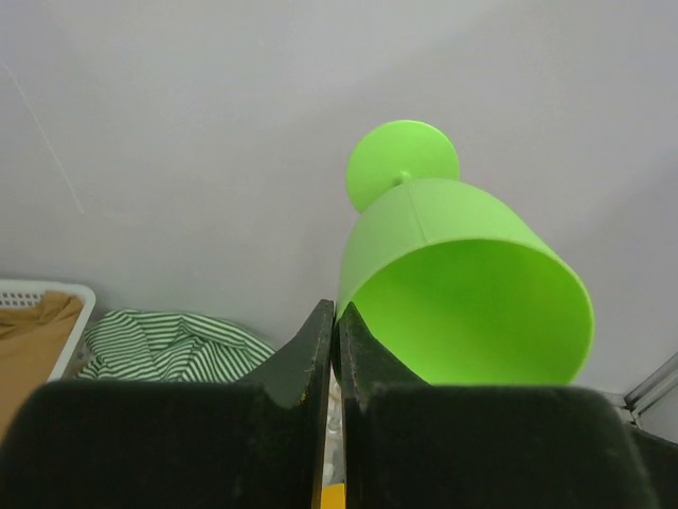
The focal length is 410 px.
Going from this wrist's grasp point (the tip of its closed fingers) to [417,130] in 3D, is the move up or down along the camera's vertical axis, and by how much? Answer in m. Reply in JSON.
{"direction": "up", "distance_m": 0.097}

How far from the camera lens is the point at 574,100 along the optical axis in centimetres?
43.0

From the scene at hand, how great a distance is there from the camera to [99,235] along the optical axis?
59.5 centimetres

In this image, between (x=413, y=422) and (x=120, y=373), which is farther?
(x=120, y=373)

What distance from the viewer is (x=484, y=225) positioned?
11.8cm

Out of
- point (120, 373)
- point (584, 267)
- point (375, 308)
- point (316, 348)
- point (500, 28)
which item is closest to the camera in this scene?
point (316, 348)

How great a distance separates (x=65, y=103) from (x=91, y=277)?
29.2 cm

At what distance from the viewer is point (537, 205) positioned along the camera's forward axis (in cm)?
51.5

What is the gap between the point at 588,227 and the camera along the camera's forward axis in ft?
1.746

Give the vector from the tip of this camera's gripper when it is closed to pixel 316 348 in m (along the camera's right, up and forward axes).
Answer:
(-0.002, -0.003, -0.050)

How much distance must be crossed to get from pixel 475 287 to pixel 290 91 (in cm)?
34.5

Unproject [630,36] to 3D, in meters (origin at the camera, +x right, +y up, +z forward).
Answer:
(0.277, 0.214, 0.390)

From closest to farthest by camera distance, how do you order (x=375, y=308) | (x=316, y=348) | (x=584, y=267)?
1. (x=316, y=348)
2. (x=375, y=308)
3. (x=584, y=267)

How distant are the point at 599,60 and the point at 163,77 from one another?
45.0cm

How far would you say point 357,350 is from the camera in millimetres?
98

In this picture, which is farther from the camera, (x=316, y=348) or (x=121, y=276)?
(x=121, y=276)

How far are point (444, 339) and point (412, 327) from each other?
0.015 m

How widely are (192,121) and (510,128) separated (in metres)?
0.359

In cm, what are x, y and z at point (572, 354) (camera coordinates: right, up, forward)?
(7.5, -3.1, 13.3)

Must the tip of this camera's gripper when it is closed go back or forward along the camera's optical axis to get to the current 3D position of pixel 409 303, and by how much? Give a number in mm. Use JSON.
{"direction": "forward", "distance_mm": 43}

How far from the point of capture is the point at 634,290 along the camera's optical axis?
1.968ft

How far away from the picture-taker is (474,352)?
171 mm

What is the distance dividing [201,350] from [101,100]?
1.303 ft

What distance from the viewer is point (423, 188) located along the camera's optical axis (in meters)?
0.150

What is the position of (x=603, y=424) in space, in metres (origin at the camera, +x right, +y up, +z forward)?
(0.021, -0.013, 0.033)

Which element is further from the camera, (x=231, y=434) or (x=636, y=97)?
(x=636, y=97)

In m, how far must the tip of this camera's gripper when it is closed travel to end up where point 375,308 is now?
0.040
